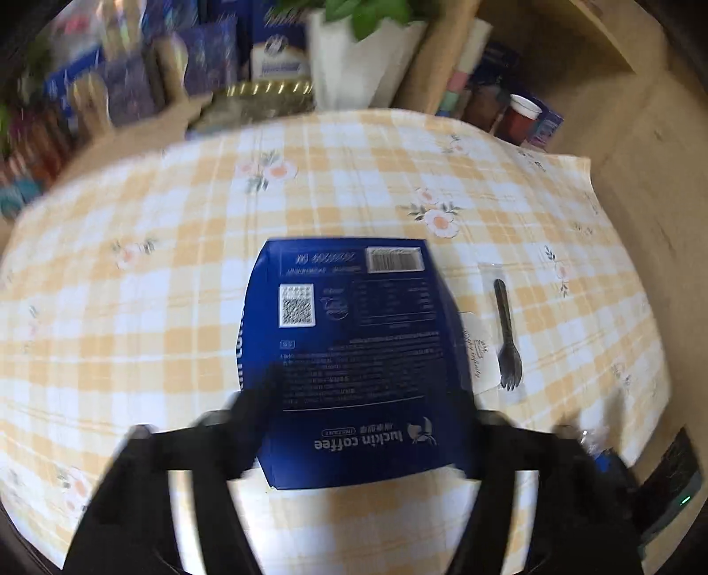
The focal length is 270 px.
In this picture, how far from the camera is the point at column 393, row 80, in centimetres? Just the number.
30.9
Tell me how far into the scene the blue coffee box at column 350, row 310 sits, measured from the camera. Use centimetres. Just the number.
15.9
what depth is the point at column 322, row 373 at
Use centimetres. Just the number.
14.0
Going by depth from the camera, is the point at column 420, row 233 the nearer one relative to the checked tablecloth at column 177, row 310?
No
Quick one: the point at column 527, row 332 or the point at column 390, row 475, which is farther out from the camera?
point at column 527, row 332
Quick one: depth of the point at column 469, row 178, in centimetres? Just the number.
30.7
